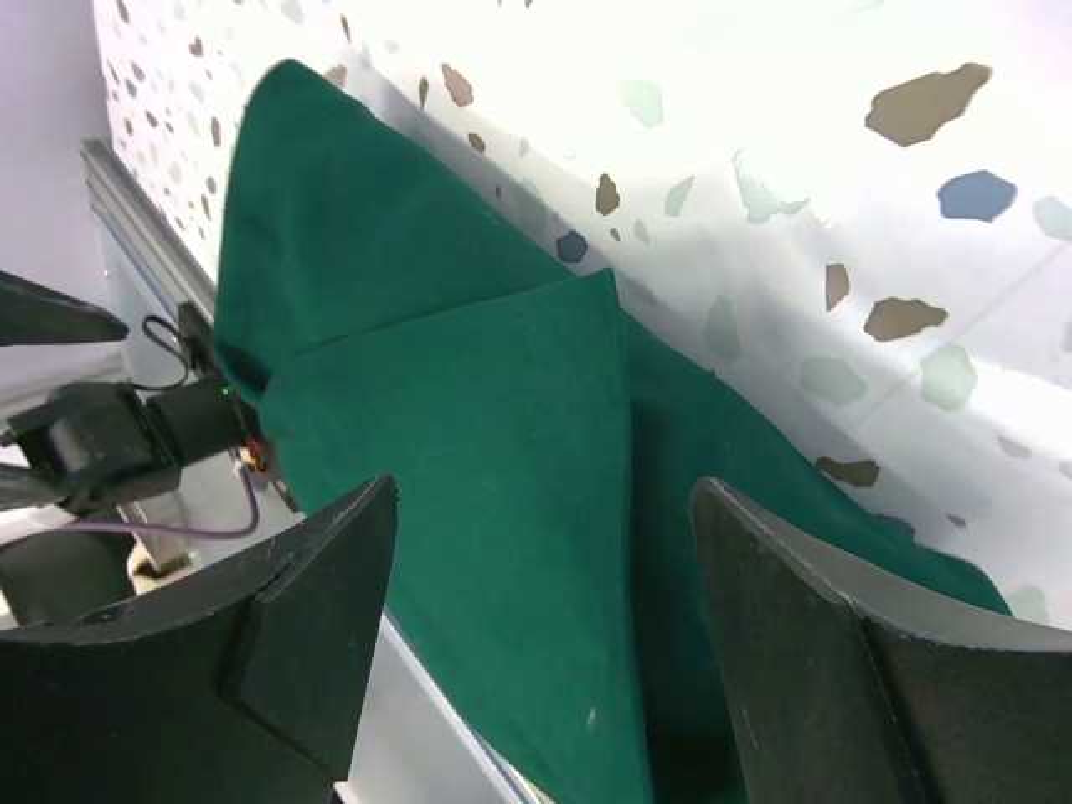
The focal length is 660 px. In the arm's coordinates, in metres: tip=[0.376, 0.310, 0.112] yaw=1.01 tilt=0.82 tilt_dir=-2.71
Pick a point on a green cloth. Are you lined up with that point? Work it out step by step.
Green cloth: at (399, 334)
Spot straight below the gripper: (617, 447)
Offset right in the picture ≈ -0.085 m
Offset up in the picture ≈ 0.011 m
Picture right, in the arm's axes = (cos(yaw), sin(yaw)) = (cos(1.01), sin(1.01)) = (0.532, 0.847)
Picture up, in the arm's axes = (-sin(yaw), cos(yaw)) = (-0.847, 0.532)
Move = offset right × picture right + offset up × picture up = -0.085 × (0.532, 0.847) + 0.011 × (-0.847, 0.532) = (-0.055, -0.066) m
Target = tip + move = (0.376, 0.310) + (-0.055, -0.066) = (0.321, 0.244) m
Distance to move = √((-0.055)² + (-0.066)²) = 0.086 m
Lined up (within 0.02 m)? 0.086 ≥ 0.02, so no
